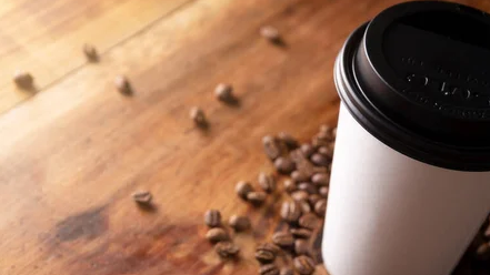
Prompt: What is the distance between the camera and the disposable coffee cup at (427, 143)? Give it in inches. Just the number.
Response: 15.9

Prompt: What's the camera's distance to the surface at (429, 72)? Give it in inches. Just the number.
Response: 16.4

Prompt: Any idea how far the surface at (429, 72) is from the cup body at (398, 219)? Give it in inches. Just the number.
Response: 2.7

Prompt: Looking at this photo, what's the depth of the surface at (413, 196)? Give it in inches. Just the number.
Response: 17.2

